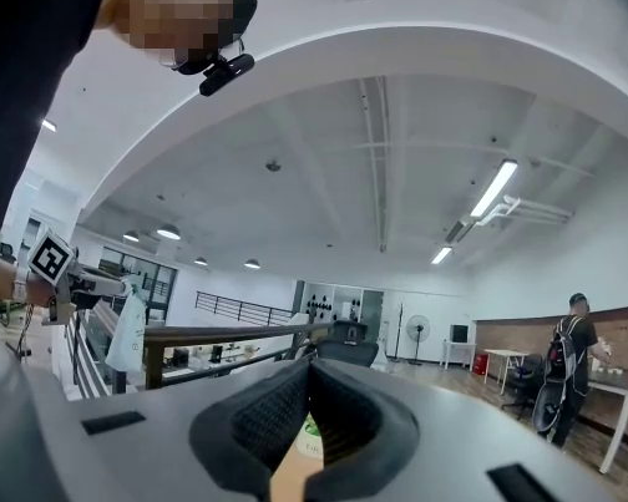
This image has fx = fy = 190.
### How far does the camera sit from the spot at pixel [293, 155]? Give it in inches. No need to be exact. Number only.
108

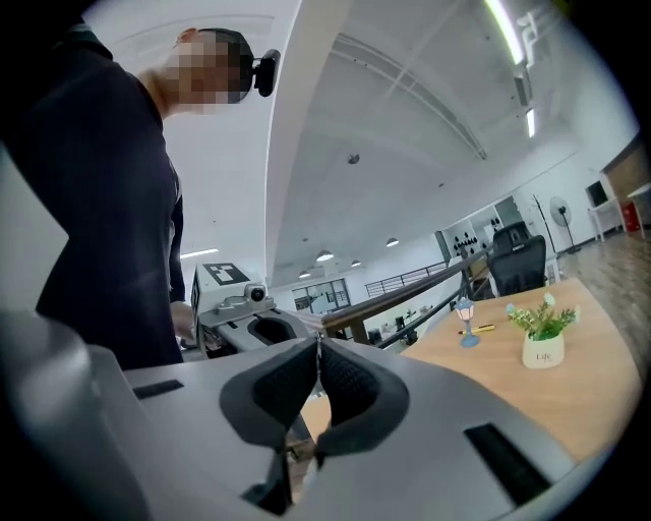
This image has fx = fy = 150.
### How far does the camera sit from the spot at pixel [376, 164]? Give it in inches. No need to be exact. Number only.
106

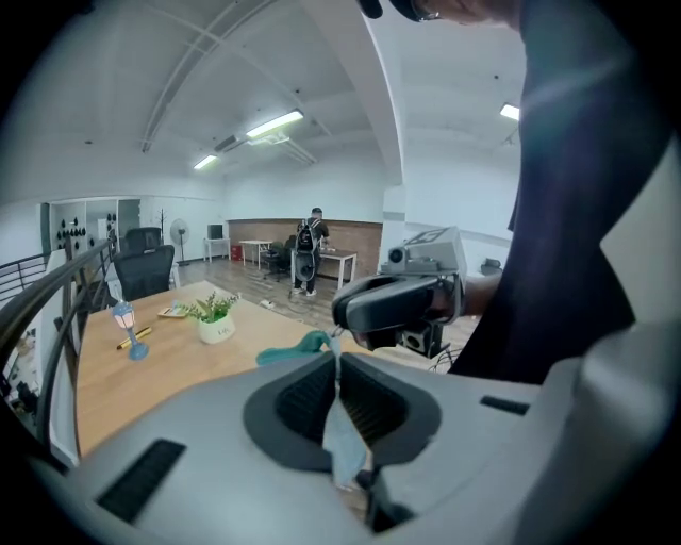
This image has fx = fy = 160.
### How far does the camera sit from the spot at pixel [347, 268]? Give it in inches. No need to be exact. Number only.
145

